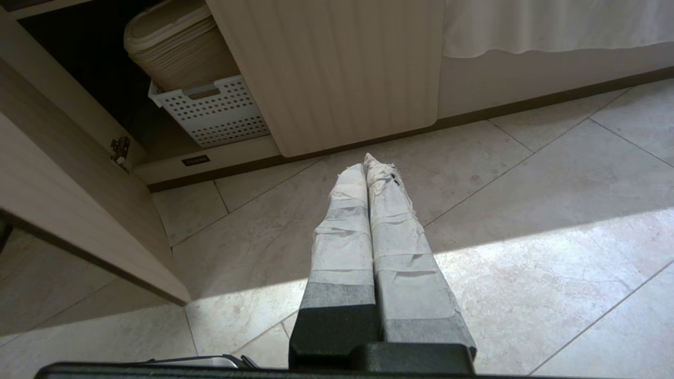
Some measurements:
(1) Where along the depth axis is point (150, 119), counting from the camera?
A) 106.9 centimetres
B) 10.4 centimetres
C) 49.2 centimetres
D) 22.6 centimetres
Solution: A
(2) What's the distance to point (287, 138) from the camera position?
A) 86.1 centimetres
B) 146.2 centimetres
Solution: A
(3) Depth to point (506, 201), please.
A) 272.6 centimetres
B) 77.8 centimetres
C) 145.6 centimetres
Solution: B
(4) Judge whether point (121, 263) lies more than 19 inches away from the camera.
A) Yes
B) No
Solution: A
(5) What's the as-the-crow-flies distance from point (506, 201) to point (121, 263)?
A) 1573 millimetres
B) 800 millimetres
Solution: B
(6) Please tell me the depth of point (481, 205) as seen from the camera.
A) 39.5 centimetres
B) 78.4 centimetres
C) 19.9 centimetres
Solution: B
